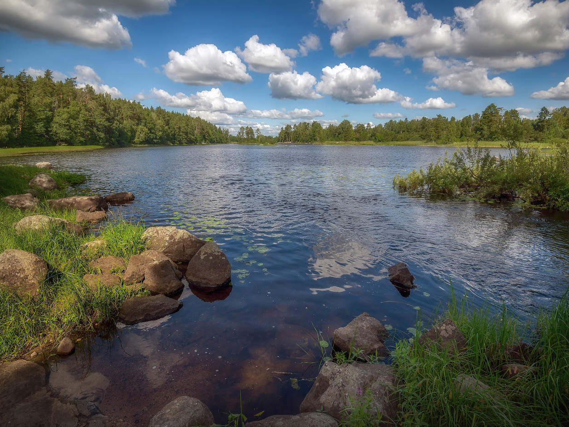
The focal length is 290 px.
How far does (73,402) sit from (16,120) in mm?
100721

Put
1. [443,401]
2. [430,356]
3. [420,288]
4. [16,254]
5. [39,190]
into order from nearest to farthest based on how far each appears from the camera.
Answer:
1. [443,401]
2. [430,356]
3. [16,254]
4. [420,288]
5. [39,190]

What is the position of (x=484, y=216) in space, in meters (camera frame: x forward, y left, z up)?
(22.08, -15.13, -0.19)

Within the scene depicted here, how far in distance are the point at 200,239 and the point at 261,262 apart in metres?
3.53

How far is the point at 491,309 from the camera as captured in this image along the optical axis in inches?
379

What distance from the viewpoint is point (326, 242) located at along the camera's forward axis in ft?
53.3

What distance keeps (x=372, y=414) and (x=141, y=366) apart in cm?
564

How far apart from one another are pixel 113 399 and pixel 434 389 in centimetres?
643

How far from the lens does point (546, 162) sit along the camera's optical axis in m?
24.2

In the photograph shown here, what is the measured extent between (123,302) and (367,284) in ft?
29.0

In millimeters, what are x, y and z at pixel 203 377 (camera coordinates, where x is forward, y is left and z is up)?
(6898, 1936, -3931)

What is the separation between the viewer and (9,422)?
5.27 meters

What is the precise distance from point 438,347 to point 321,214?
16.2 meters

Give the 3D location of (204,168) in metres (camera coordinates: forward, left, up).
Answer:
(55.25, 15.42, 8.62)

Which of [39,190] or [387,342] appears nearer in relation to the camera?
[387,342]

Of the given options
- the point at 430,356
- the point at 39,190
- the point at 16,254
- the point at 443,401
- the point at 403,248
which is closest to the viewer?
the point at 443,401

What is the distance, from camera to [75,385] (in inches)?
258

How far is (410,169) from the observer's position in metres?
52.1

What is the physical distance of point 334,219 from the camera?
20.7 metres

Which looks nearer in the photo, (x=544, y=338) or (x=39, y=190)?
(x=544, y=338)

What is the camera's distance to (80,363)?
7.32m

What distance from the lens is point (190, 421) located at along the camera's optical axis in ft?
15.8

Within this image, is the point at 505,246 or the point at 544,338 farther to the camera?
the point at 505,246
